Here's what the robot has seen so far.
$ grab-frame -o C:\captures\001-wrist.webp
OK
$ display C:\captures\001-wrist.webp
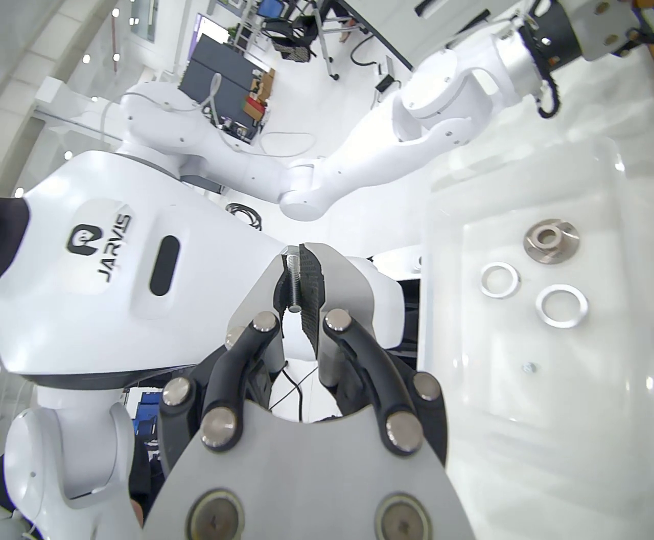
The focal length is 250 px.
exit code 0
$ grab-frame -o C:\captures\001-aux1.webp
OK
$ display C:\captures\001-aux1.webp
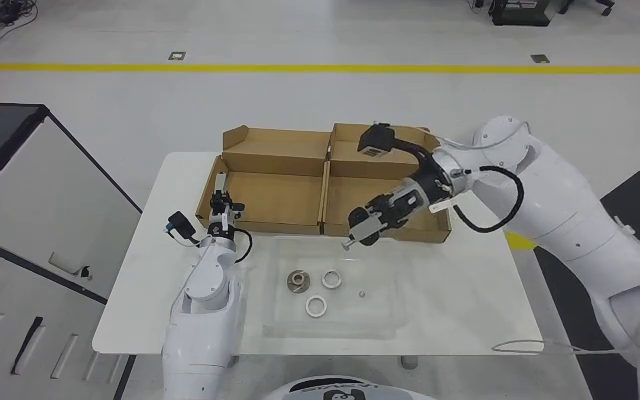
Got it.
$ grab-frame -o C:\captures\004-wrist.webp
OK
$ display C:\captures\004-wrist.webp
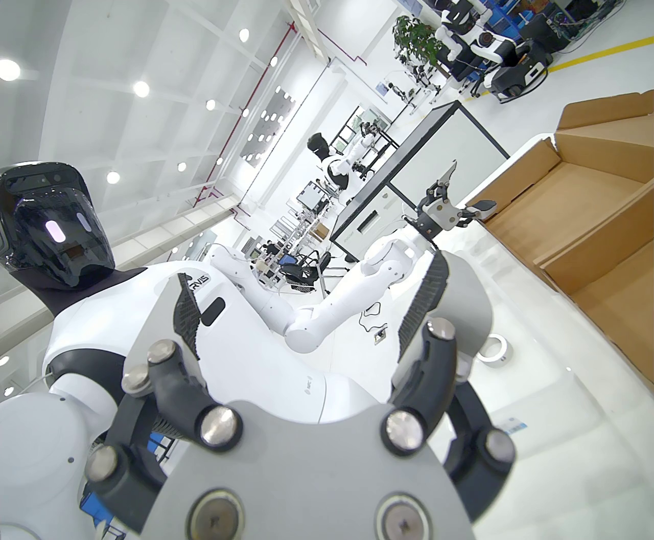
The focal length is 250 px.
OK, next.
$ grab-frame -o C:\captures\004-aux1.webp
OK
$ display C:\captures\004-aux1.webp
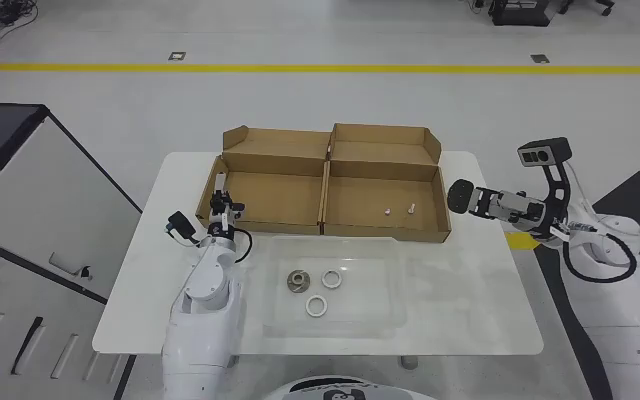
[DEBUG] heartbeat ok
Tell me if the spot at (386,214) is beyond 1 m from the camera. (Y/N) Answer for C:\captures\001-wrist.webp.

Y.

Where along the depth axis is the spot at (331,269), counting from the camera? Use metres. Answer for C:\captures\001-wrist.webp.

0.107 m.

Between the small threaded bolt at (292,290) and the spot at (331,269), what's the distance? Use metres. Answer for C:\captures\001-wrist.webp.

0.027 m.

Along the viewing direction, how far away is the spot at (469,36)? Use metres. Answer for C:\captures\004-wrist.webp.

2.040 m.

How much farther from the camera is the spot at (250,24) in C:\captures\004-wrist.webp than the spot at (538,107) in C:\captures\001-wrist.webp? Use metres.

3.788 m.

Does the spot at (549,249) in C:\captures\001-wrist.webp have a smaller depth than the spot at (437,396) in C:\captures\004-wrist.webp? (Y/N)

N.

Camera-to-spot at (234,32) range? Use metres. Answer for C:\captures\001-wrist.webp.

3.767 m.

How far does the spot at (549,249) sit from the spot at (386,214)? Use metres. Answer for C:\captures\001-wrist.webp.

1.242 m.

